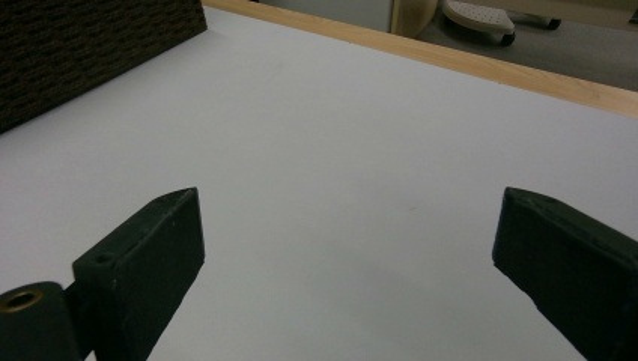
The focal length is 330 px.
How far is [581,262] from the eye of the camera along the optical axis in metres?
0.072

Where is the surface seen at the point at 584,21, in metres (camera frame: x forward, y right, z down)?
(1.035, 0.852, -0.510)

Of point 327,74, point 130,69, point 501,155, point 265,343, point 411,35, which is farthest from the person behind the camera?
point 411,35

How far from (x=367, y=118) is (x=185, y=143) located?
0.184 metres

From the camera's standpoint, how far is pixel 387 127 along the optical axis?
324 millimetres

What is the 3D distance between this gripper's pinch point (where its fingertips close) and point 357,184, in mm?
166

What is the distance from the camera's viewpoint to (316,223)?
252mm

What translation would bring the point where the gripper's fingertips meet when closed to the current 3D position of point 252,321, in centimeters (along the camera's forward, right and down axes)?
(9.2, -5.0, 8.0)

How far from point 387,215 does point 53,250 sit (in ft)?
0.840

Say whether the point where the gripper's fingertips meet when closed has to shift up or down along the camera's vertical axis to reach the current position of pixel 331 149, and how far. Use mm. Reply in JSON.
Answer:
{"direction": "up", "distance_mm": 38}

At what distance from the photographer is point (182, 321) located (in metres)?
0.206

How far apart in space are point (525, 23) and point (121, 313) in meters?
2.114

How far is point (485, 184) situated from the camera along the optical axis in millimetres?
270

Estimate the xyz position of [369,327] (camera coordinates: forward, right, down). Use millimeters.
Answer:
(199, 32, 89)

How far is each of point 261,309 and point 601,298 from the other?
18.0 centimetres

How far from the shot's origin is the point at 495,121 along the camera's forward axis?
322mm

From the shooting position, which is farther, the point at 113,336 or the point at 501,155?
the point at 501,155

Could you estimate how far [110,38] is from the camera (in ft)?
1.268

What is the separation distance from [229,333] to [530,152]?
0.289 meters

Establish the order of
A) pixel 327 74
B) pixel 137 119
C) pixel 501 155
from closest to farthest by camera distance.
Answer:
pixel 501 155, pixel 137 119, pixel 327 74

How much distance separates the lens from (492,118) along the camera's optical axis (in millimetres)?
326

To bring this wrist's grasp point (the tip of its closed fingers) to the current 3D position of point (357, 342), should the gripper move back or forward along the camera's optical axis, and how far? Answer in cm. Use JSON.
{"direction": "forward", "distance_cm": 8.2}

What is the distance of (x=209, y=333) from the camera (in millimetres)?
201

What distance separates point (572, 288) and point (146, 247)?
0.095 metres

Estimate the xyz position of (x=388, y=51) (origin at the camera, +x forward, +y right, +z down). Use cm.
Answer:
(44.9, 9.8, -17.9)

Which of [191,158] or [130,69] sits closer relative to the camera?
[191,158]

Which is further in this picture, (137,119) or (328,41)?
(328,41)
